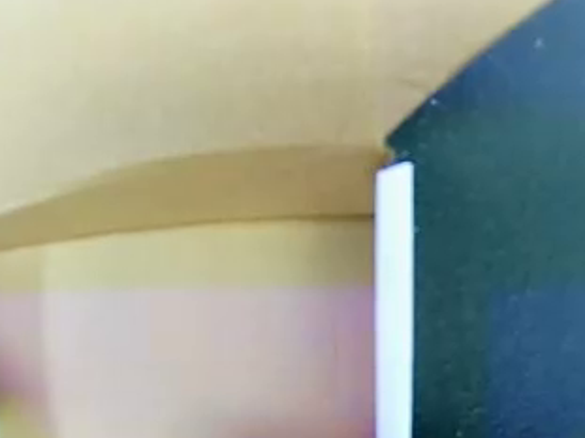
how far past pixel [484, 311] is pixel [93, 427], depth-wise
0.9 inches

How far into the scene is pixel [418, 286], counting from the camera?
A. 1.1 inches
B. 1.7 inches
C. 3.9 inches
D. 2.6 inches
C.

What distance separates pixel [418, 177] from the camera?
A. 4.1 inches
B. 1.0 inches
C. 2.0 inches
A.

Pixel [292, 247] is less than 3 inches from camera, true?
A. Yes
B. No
B.

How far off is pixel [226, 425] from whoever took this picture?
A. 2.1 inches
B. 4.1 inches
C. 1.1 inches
B.

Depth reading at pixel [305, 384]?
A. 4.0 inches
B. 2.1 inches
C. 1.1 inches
A.

